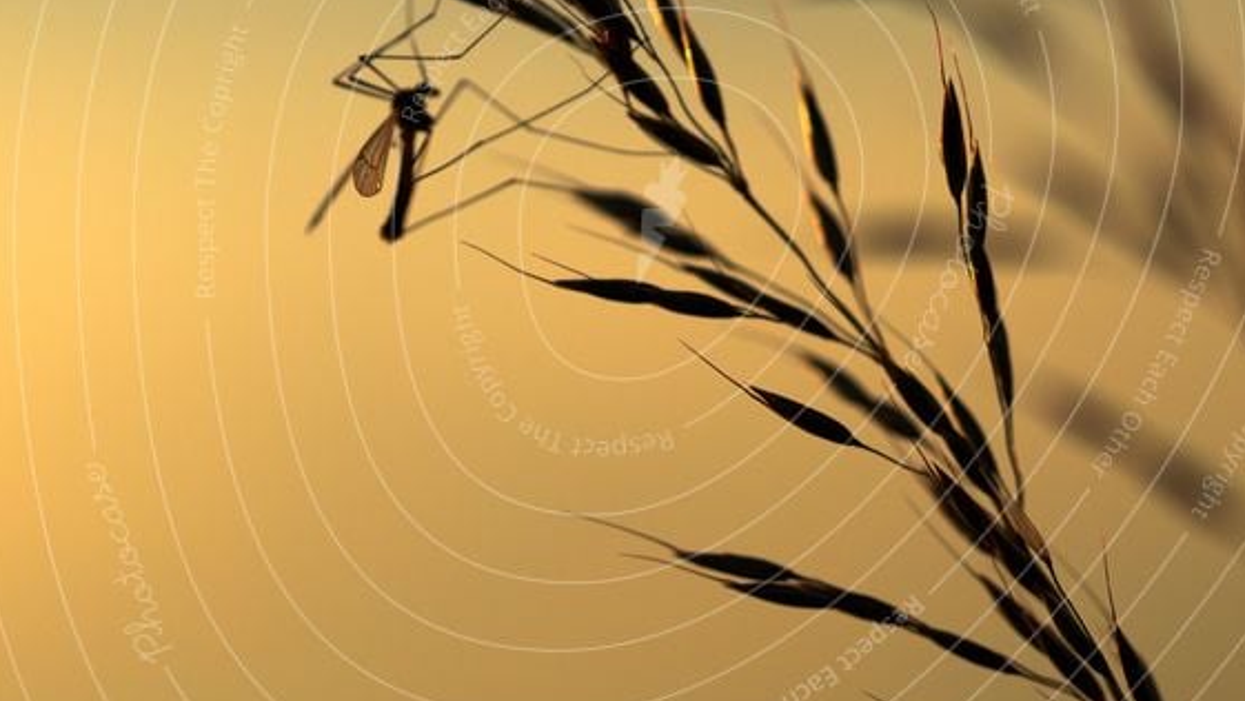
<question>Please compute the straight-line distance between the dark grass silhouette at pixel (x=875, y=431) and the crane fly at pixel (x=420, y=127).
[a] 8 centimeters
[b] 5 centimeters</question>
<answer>[b]</answer>
